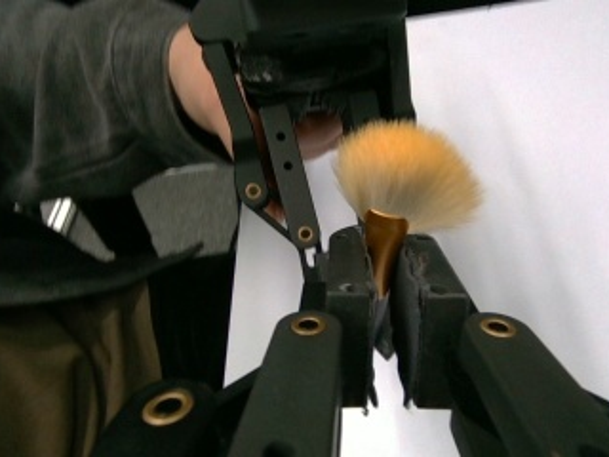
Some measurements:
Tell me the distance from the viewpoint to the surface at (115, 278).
16.7 inches.
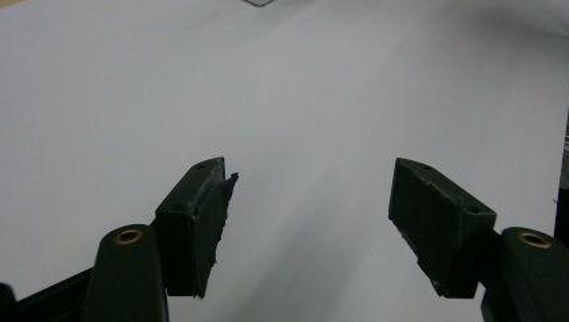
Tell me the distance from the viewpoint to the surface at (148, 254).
2.4 inches.
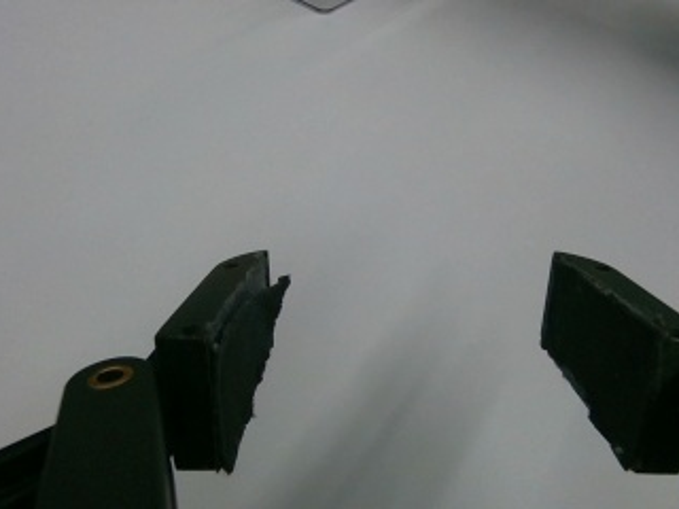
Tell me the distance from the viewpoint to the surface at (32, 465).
2.5 inches.
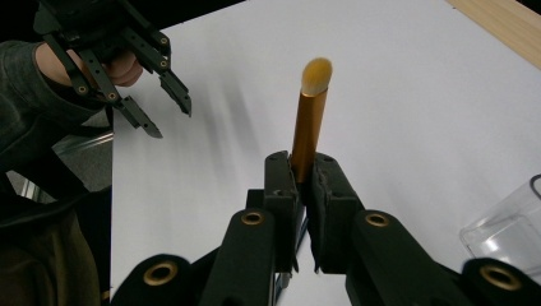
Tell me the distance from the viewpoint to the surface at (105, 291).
15.0 inches.
